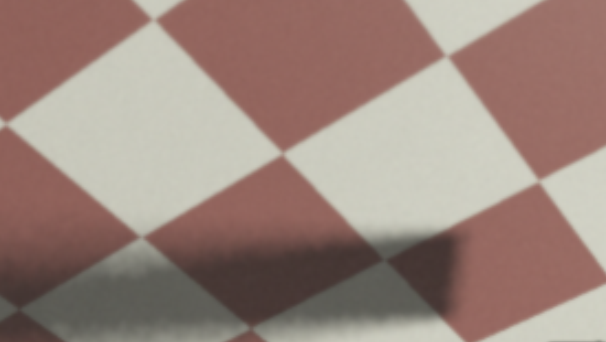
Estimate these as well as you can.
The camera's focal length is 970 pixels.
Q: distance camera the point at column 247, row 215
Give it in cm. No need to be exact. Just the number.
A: 15
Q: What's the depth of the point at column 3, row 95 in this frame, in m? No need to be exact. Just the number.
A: 0.13
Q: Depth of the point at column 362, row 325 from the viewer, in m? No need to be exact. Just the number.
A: 0.17
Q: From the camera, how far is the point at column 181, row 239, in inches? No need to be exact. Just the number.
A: 6
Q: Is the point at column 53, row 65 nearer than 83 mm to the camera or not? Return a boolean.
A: false
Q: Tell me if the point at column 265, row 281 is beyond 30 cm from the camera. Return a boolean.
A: false
